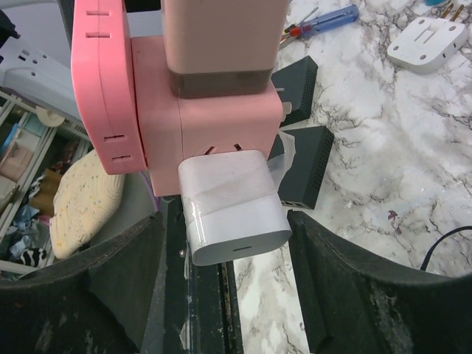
In the camera image, if the gripper moves a little to the left, is it moving away from or toward the white adapter? away from
Which direction, left or right, would a camera pan that heads toward the white adapter? right
Suppose a lens blur is added that grows stronger with distance from the camera. Which of the white adapter or the white plug would be more blurred? the white adapter
If you convert top-origin pixel y to y-up coordinates using y' = height - y, which has the smaller y', the white adapter or the white plug? the white plug
Considering only the white plug and the white adapter, is the white adapter in the foreground or the background? the background
If you index the photo as a matrix with rows counted from the top, does the white adapter sit in an earlier row than the white plug? yes
